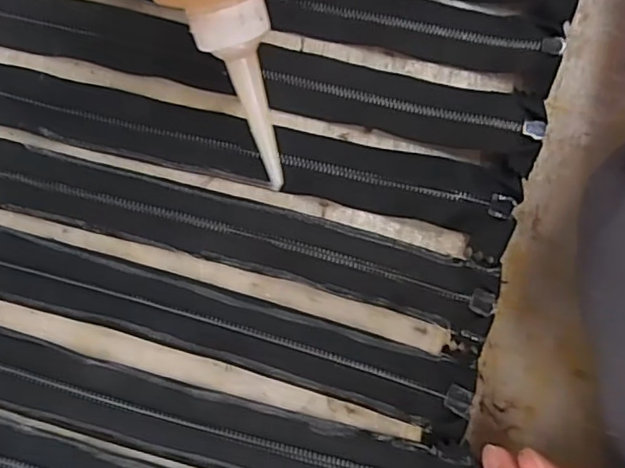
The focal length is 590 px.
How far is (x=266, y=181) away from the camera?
0.879 feet

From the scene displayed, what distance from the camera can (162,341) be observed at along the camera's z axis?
0.250m

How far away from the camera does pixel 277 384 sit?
25.2 cm

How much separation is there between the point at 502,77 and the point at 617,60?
0.057m

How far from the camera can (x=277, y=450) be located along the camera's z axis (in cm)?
24.6

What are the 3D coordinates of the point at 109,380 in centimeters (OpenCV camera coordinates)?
(-8.6, 6.3, 24.3)

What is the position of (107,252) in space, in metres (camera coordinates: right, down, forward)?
(-0.092, 0.008, 0.255)

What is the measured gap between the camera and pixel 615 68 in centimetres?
29.4

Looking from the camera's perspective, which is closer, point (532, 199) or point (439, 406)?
point (439, 406)

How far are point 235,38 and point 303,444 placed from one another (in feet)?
0.549

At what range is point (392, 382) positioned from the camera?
25.6 cm

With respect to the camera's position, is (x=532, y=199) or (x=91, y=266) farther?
(x=532, y=199)

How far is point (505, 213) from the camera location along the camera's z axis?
268 millimetres

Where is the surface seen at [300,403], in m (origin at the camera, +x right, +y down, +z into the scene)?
(-0.005, 0.072, 0.252)

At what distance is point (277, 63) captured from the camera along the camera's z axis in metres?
0.279

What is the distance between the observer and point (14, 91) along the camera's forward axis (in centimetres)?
26.2

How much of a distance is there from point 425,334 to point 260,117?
119 millimetres

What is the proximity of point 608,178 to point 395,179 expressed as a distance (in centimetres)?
9.0

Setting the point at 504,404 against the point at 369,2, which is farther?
the point at 369,2

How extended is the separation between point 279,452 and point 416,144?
0.491 feet

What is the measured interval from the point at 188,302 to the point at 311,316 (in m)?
0.055
